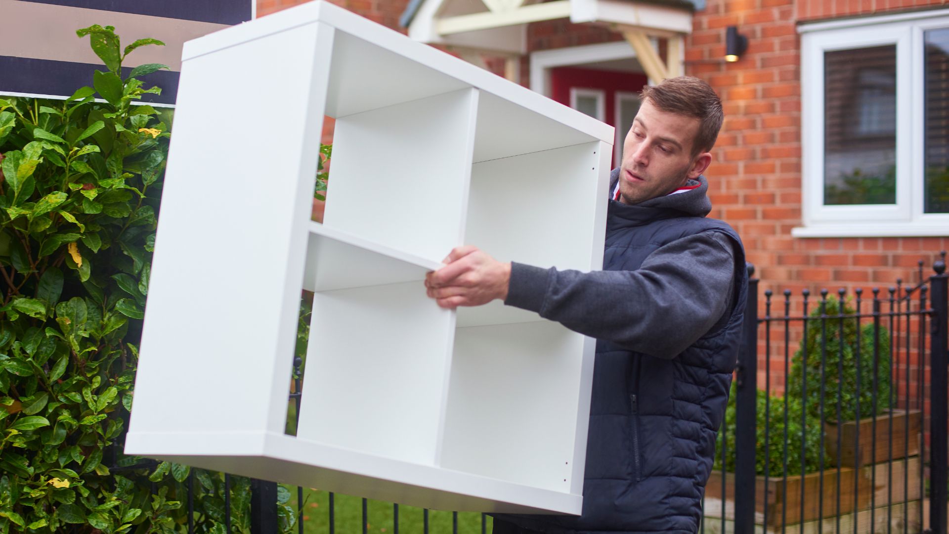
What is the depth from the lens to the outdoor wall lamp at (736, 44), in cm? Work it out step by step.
Opposite edges: (735, 26), (734, 62)
True size parallel to the image plane ≈ 23.4 cm
Size in pixels = √((735 − 734)² + (62 − 26)²) = 36 px
Focal length ≈ 900 px
Depth = focal length × true size / size in pixels = 900 × 23.4 / 36 = 585.0 cm
